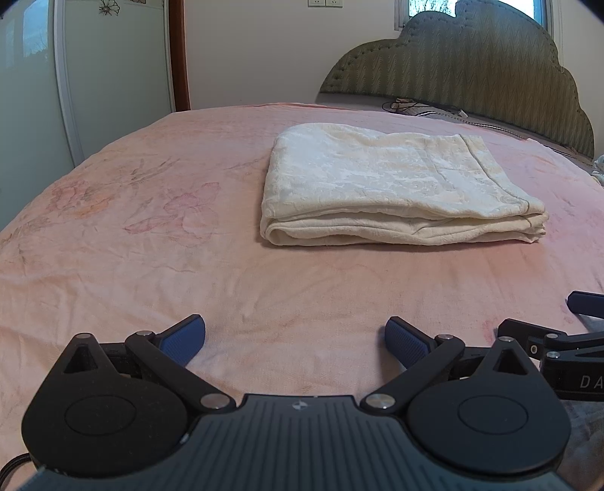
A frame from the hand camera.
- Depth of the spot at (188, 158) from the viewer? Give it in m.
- 0.36m
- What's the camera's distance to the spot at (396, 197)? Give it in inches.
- 7in
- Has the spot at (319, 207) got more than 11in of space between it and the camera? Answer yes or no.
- No
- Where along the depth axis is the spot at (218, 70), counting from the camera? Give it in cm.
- 130cm
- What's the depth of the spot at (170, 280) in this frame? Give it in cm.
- 18cm
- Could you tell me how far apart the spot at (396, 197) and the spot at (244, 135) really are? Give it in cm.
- 34cm
